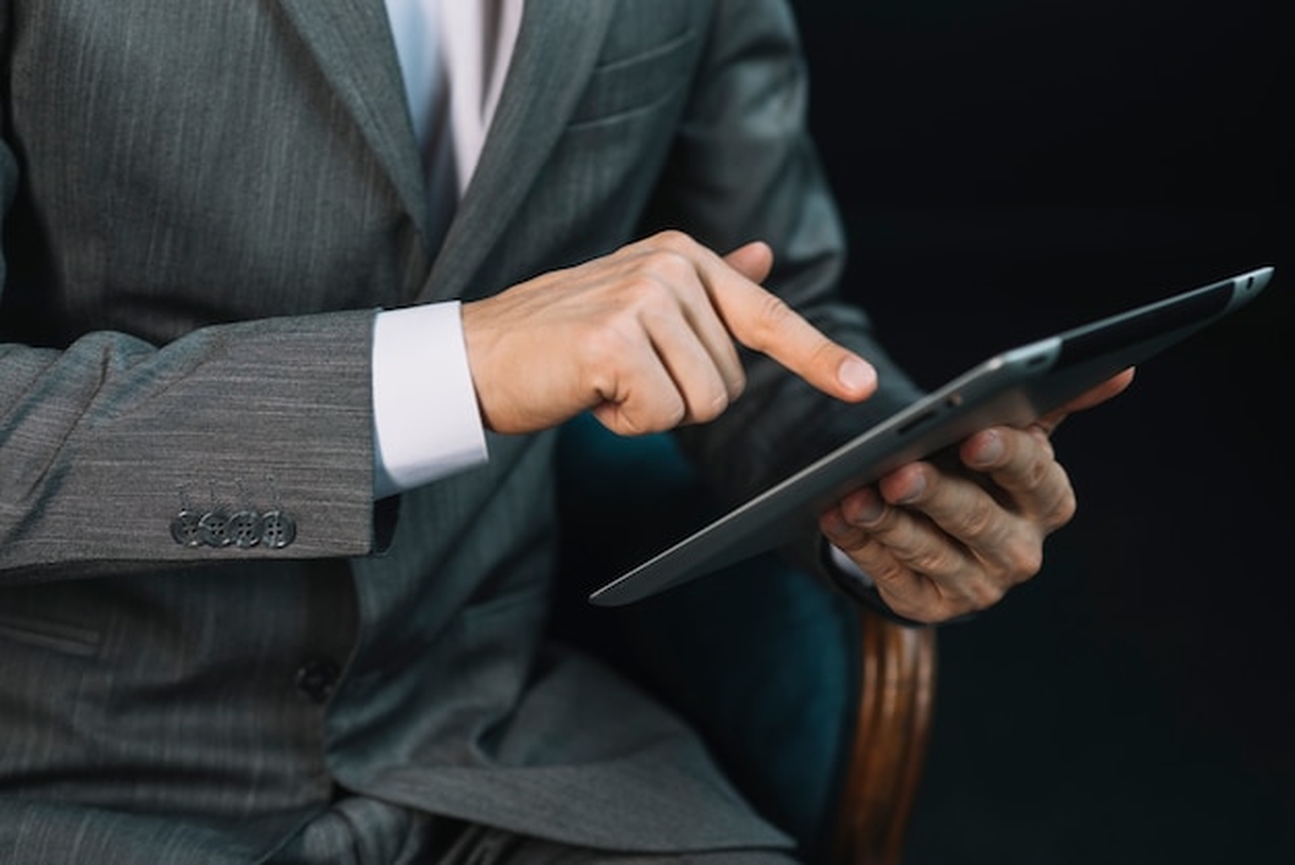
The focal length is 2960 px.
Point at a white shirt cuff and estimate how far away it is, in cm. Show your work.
Pixel: (423, 398)
Endpoints: (423, 307), (423, 483)
Size in pixels = 483 - 307 = 176 px
Physical size: about 6.9 cm
Depth = focal length * physical size / size in pixels = 2960 * 6.9 / 176 = 116.0 cm
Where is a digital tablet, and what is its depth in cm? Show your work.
Pixel: (938, 429)
Endpoints: (590, 597), (1267, 267)
Size in pixels = sqrt((1267 - 590)^2 + (597 - 267)^2) = 753 px
Physical size: about 28.2 cm
Depth = focal length * physical size / size in pixels = 2960 * 28.2 / 753 = 110.9 cm
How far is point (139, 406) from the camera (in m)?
1.173
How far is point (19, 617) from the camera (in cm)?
128.8
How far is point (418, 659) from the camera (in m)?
1.385
